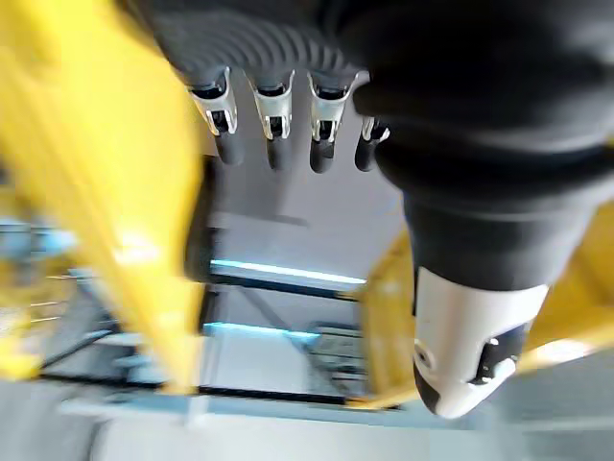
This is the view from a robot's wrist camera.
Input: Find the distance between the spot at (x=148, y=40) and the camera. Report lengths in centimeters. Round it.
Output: ~18 centimeters.
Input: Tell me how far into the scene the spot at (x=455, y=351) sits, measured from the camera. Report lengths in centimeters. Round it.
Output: ~11 centimeters.
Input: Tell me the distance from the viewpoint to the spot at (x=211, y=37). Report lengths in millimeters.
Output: ~81 millimeters.
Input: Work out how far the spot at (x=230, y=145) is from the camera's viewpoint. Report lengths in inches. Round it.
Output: ~7 inches.
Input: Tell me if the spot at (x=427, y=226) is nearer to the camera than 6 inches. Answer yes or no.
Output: Yes.
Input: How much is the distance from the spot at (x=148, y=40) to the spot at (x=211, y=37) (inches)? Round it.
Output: ~5 inches.
